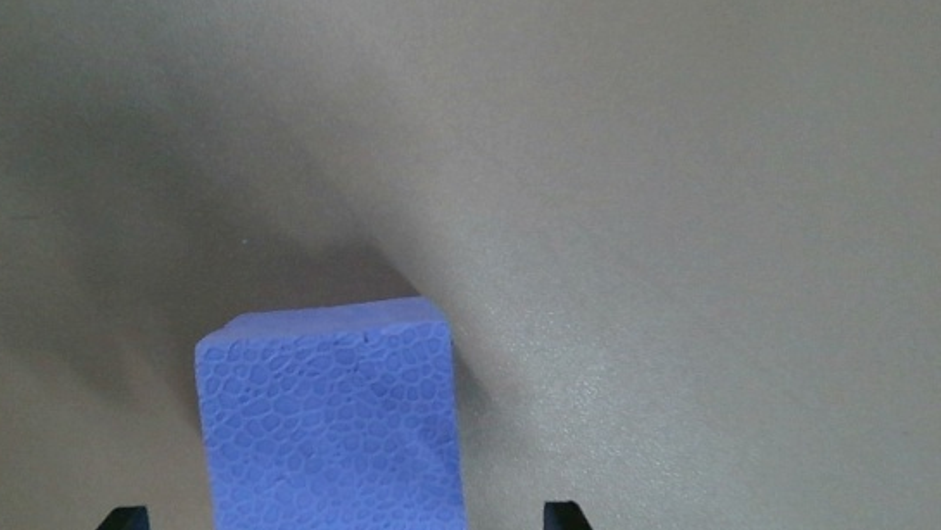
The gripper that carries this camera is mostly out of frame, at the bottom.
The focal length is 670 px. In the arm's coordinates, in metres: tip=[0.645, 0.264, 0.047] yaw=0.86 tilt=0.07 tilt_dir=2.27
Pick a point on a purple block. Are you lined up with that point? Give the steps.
Purple block: pixel (334, 442)
Where the gripper would land: (348, 511)
Error right in the picture ~ -0.003 m
Error up in the picture ~ 0.019 m
Picture right, in the arm's axes = (cos(yaw), sin(yaw)) = (cos(0.86), sin(0.86)) = (0.652, 0.758)
Picture up, in the arm's axes = (-sin(yaw), cos(yaw)) = (-0.758, 0.652)
Move = error right * picture right + error up * picture up = -0.003 * (0.652, 0.758) + 0.019 * (-0.758, 0.652) = (-0.016, 0.010) m
New position = tip + move = (0.645, 0.264) + (-0.016, 0.010) = (0.629, 0.274) m
Length of the move = sqrt((-0.016)**2 + 0.010**2) = 0.019 m
Lined up (within 0.02 m)? 0.019 < 0.02, so yes
